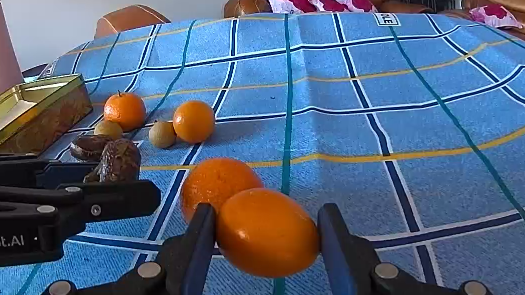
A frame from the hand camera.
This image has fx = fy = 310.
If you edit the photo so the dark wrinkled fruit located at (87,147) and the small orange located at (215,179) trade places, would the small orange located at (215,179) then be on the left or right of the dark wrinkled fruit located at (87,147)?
left
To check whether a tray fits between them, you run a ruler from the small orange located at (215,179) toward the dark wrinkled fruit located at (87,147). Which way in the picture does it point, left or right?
left
